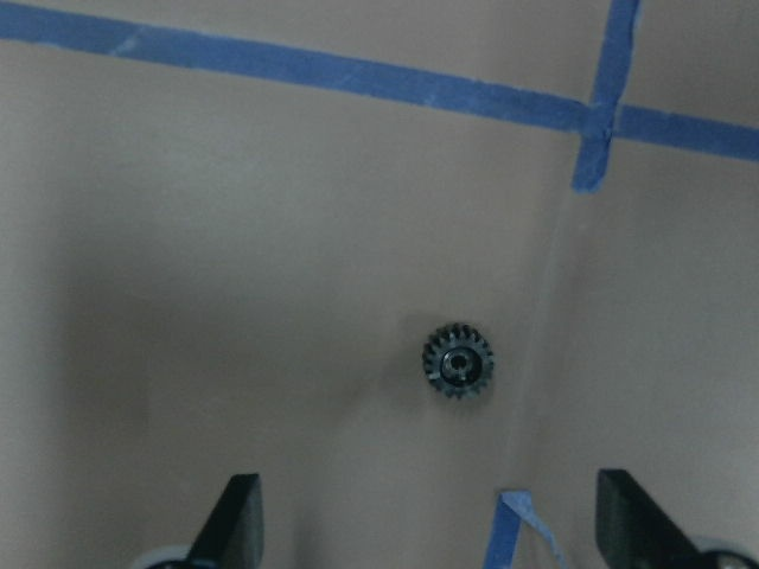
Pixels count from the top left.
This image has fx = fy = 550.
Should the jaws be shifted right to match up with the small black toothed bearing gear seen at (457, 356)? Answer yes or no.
Yes.

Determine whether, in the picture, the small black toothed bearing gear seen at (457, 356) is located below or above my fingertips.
Above.

